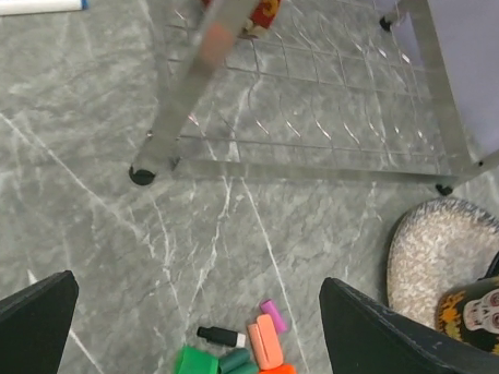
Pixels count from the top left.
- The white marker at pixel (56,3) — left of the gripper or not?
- Yep
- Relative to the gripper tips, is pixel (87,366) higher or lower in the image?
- Lower
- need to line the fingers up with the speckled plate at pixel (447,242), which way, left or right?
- Right
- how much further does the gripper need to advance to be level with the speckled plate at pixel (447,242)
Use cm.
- Around 23 centimetres
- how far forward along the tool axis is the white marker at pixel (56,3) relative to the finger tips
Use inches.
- Around 14 inches
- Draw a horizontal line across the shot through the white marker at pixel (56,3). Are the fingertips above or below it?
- Below
